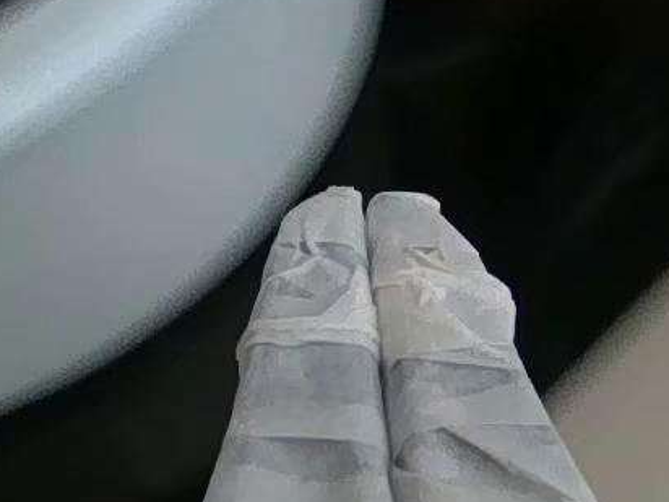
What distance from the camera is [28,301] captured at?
0.262 metres

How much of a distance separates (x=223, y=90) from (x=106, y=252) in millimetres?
51

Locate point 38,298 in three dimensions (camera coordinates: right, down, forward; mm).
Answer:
(-75, 12, 263)

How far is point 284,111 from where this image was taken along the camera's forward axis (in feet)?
0.963

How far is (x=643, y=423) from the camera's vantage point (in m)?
0.294

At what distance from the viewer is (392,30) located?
1.219ft

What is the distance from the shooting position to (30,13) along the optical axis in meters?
0.203

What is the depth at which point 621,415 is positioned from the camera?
0.295 m

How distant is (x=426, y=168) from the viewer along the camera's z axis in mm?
341

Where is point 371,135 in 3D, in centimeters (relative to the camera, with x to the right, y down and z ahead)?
(1.1, -3.7, 34.9)

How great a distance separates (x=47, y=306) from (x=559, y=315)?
0.477ft

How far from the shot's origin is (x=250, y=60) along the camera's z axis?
26.4 centimetres

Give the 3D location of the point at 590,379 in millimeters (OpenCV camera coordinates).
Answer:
(71, 36, 301)

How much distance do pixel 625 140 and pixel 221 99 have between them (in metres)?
0.147

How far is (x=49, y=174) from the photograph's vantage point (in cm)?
23.4
